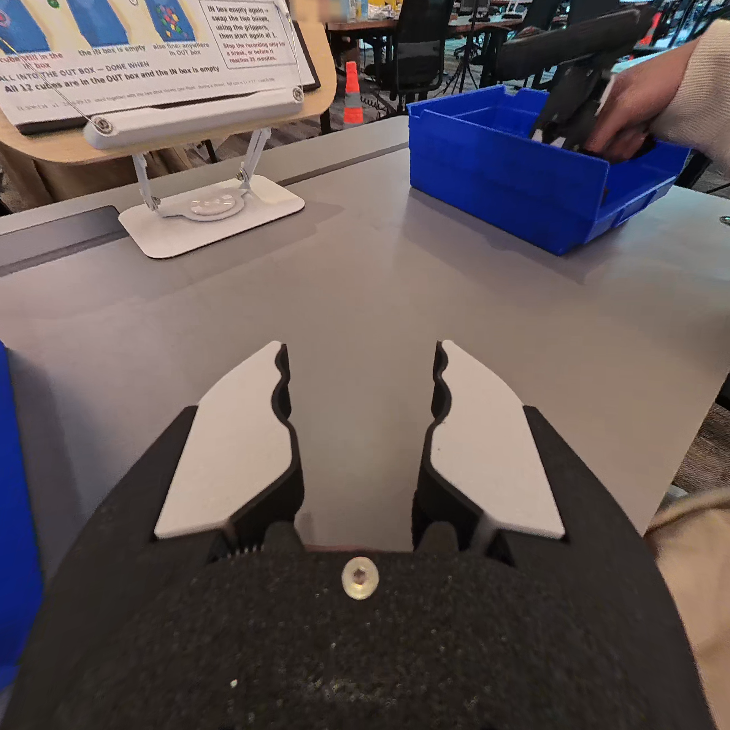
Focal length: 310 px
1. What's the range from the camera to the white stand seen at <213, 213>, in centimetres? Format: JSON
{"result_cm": 42.2}
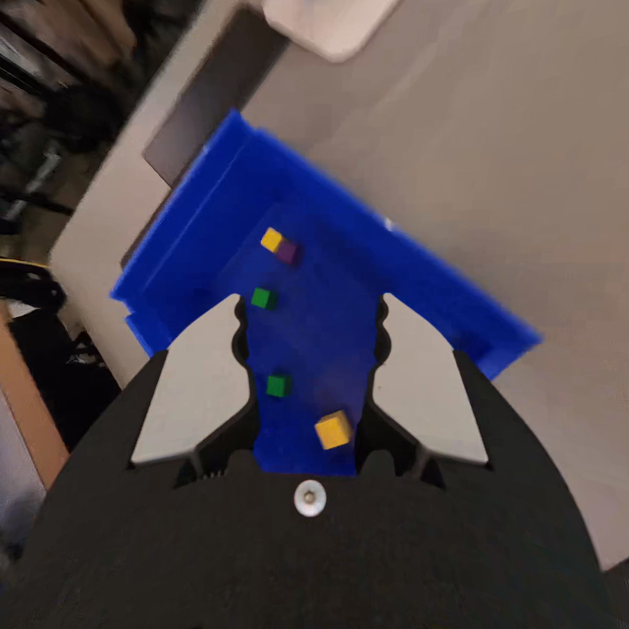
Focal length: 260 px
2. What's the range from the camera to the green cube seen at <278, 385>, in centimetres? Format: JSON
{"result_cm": 28.0}
